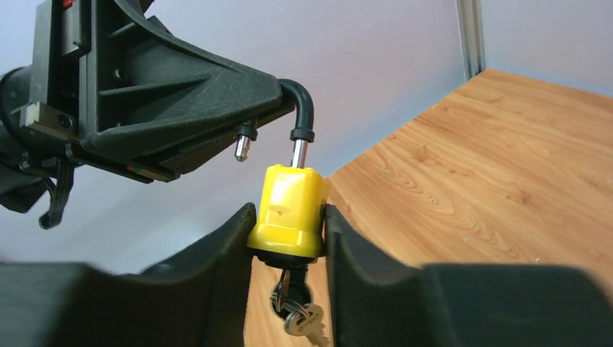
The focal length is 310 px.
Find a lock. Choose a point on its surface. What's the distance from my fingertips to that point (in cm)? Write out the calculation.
Where the fingertips would meet: at (291, 212), depth ≈ 14.9 cm
Lock: at (286, 238), depth ≈ 11.6 cm
Ahead = object depth - fingertip depth = 11.6 - 14.9 = -3.3 cm
Right of the fingertips ≈ 0.0 cm
Down from the fingertips ≈ 0.6 cm
Total distance = sqrt(ahead^2 + right^2 + down^2) = sqrt((-3.3)^2 + 0.0^2 + 0.6^2) = 3.4 cm
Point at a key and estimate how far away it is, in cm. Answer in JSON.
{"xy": [303, 325], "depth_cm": 13.9}
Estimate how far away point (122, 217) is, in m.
0.600
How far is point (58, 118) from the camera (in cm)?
12.9
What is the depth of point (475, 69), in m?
0.714
